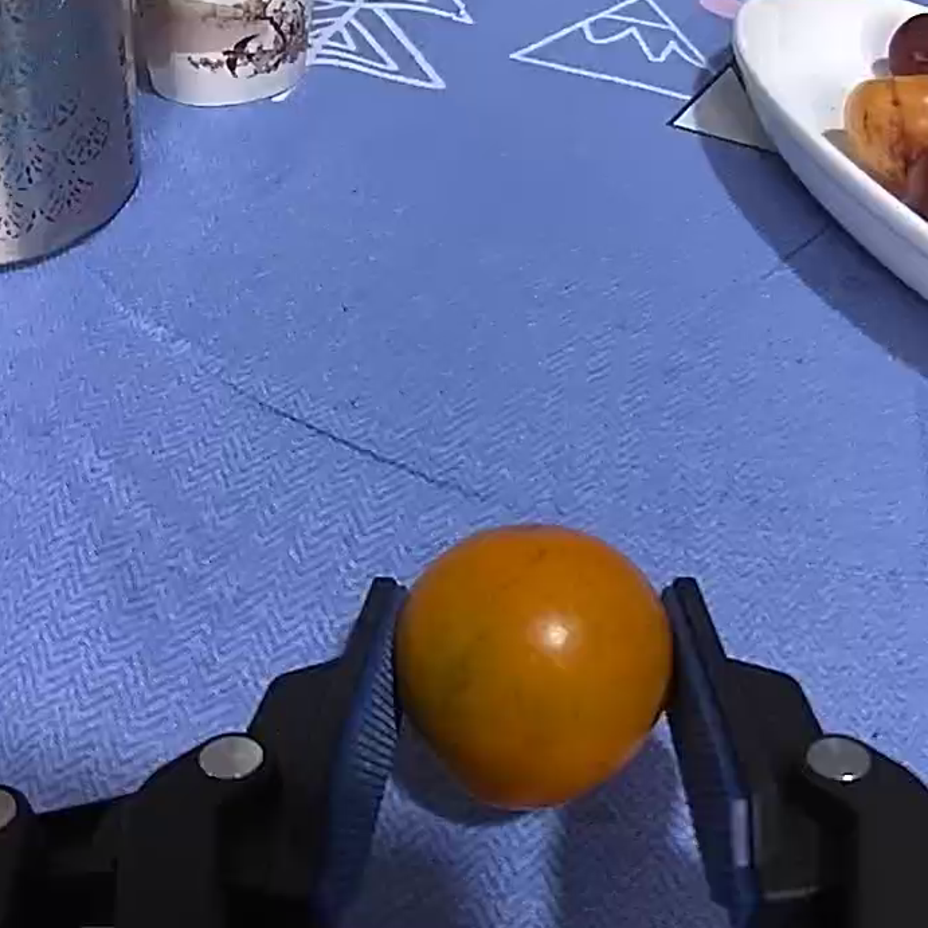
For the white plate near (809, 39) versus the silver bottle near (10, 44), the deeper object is the white plate.
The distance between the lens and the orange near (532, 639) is 95 millimetres.
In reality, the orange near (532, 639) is 35 millimetres wide.
